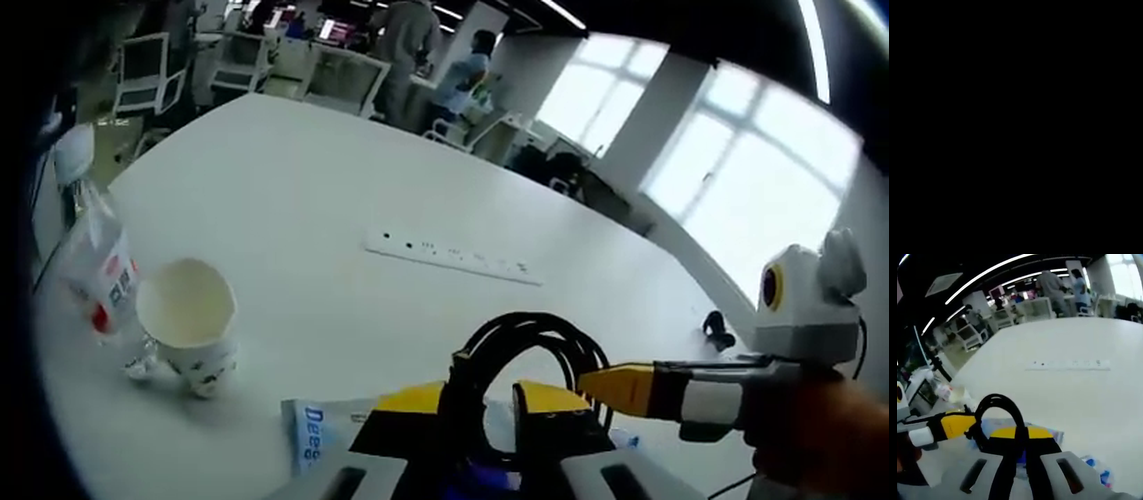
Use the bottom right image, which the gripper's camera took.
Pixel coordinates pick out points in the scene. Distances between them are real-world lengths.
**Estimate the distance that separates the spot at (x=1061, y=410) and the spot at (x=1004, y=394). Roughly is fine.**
roughly 179 mm

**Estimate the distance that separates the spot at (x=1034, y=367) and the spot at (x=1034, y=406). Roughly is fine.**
roughly 153 mm

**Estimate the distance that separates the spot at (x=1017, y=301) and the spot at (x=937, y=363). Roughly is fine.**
roughly 5082 mm

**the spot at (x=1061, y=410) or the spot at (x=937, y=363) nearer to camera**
the spot at (x=1061, y=410)

